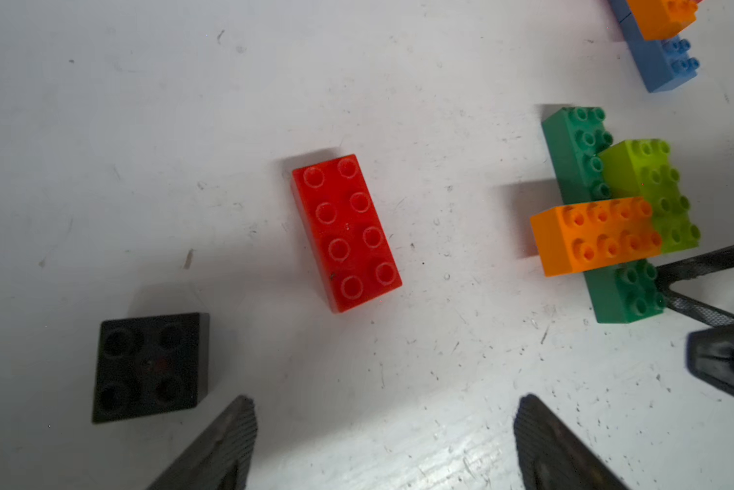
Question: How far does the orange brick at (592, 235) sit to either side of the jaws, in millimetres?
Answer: Best guess: 105 millimetres right.

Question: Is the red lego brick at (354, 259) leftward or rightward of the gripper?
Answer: Left, as far as I can tell.

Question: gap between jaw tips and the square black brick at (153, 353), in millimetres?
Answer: 86 millimetres.

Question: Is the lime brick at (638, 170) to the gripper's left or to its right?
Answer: For the lime brick at (638, 170), it's right.

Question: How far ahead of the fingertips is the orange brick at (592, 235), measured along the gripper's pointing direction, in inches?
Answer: 3 inches forward.

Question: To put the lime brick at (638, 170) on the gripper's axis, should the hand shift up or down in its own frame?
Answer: Move up.

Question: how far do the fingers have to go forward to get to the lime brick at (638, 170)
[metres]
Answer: Roughly 0.12 metres.

